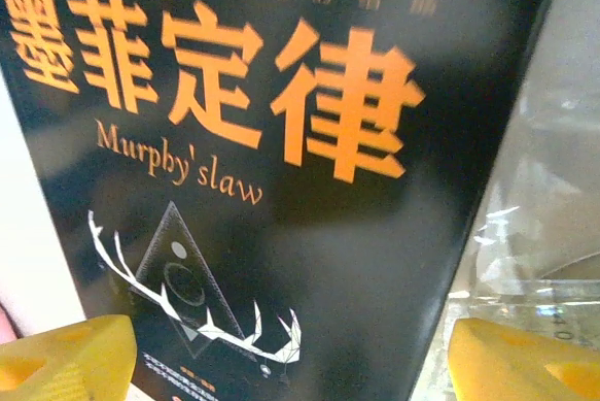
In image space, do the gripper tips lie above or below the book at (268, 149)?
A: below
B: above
A: below

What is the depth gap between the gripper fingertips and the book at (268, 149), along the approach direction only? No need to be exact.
21mm.

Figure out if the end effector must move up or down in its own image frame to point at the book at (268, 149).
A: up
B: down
A: up

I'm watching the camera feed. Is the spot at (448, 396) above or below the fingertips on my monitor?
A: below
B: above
A: below

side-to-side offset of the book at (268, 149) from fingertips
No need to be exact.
Left: 6mm.

